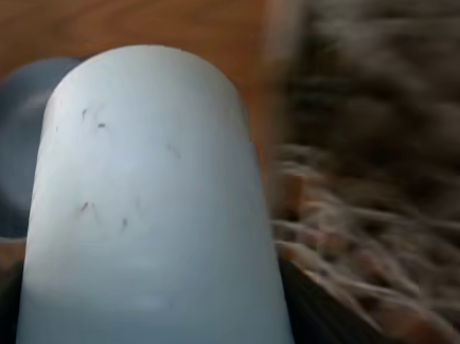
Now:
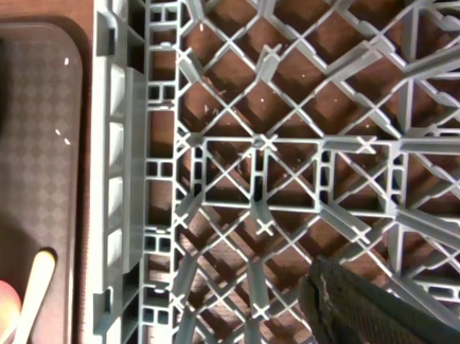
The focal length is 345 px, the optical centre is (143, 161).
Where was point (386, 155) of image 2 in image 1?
out of view
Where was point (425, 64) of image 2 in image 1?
out of view
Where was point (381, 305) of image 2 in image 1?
on the gripper
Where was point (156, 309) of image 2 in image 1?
out of view
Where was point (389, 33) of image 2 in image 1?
out of view
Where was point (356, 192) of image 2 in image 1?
out of view
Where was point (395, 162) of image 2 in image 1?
out of view
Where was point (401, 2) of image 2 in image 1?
out of view
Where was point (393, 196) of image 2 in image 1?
out of view
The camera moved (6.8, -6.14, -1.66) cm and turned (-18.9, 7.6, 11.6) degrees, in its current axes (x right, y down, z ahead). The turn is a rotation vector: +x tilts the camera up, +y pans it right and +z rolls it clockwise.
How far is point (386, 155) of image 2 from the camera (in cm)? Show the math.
Same point in image 1: out of view, so can't triangulate
Depth ≈ 25.6 cm
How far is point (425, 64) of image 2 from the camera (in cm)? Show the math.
Same point in image 1: out of view, so can't triangulate
Depth ≈ 22.4 cm
